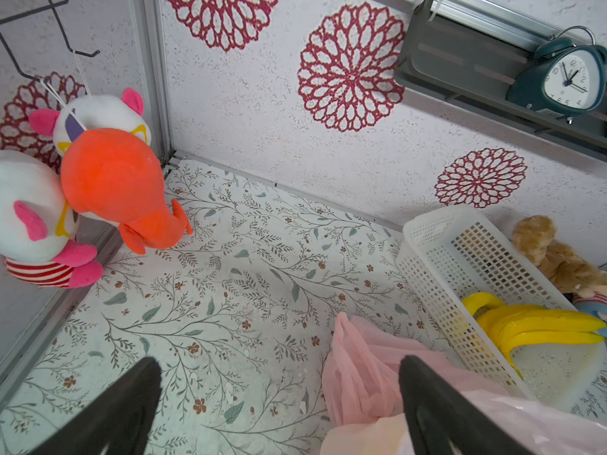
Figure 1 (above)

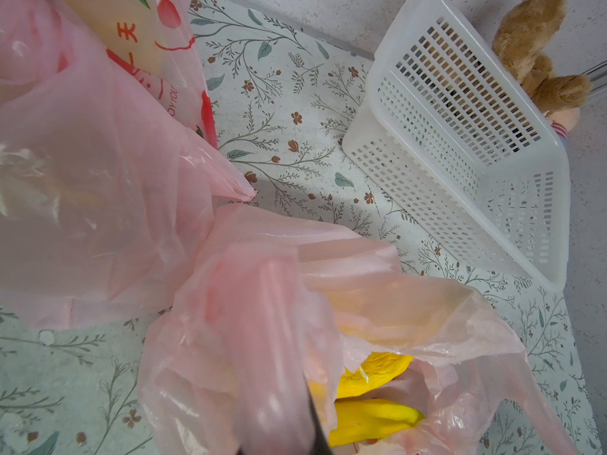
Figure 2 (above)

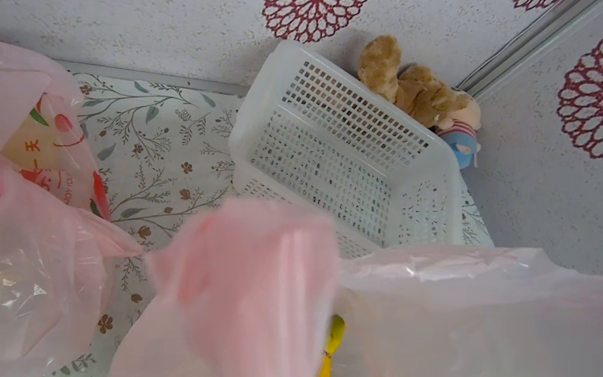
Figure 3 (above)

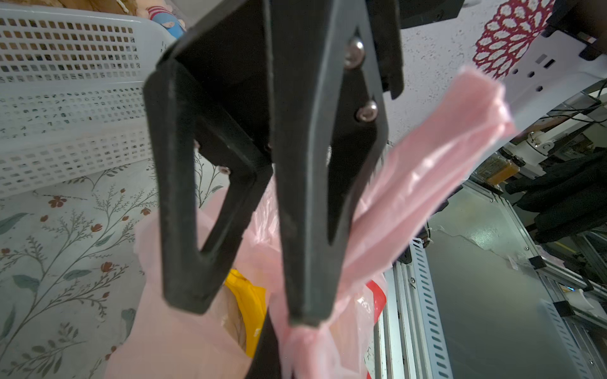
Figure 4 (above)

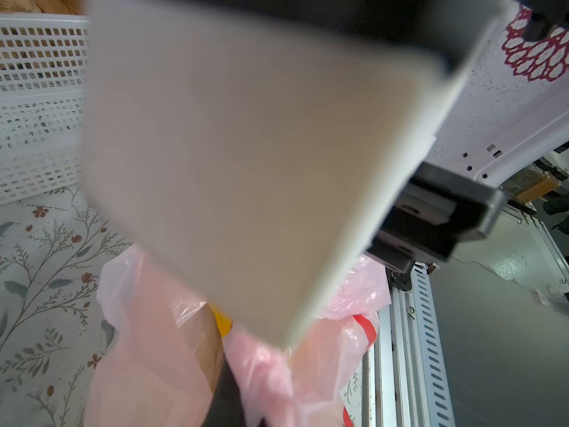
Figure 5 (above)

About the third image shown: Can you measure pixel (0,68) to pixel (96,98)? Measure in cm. Around 20.8 centimeters, point to point.
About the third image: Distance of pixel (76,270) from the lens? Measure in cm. 27.7 centimeters.
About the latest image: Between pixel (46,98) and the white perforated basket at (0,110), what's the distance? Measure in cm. Somewhere around 6.5 centimeters.
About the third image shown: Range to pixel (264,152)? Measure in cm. Around 55.1 centimeters.
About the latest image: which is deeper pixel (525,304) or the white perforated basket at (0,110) Pixel (525,304) is deeper.
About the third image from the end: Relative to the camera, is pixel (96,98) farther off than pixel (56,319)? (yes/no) Yes.
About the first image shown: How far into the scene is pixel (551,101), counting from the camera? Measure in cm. Approximately 35.8 centimeters.
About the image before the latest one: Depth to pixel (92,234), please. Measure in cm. Around 26.6 centimeters.
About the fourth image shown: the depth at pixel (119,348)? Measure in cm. I'd say 21.6 centimeters.
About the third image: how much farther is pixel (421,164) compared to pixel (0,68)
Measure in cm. Looks like 39.6 centimeters.
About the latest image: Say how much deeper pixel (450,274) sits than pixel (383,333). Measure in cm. Roughly 13.4 centimeters farther from the camera.
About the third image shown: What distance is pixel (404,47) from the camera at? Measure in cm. Around 67.5 centimeters.
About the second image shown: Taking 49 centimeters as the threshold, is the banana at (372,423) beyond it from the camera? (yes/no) No.
